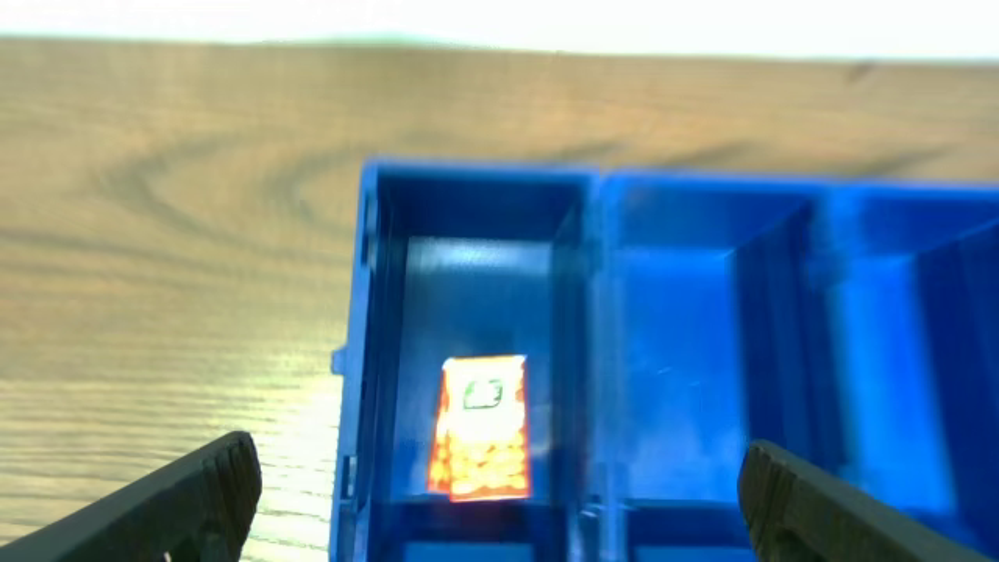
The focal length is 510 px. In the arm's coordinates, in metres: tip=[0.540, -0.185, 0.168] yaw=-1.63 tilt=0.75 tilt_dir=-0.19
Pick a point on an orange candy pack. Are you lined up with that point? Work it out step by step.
Orange candy pack: pixel (486, 425)
Spot straight below the gripper: (469, 444)
Error right in the image ≈ 0.008 m
Error up in the image ≈ 0.008 m
Image right, in the arm's axes = (cos(yaw), sin(yaw)) = (cos(-1.63), sin(-1.63)) = (-0.059, -0.998)
Image up, in the arm's axes = (-sin(yaw), cos(yaw)) = (0.998, -0.059)
Move = error right * image right + error up * image up = 0.008 * (-0.059, -0.998) + 0.008 * (0.998, -0.059) = (0.008, -0.008) m
Goal = tip + move = (0.540, -0.185) + (0.008, -0.008) = (0.548, -0.193) m
Distance to move = sqrt(0.008^2 + (-0.008)^2) = 0.011 m
Lined up (within 0.02 m)? 0.011 < 0.02, so yes
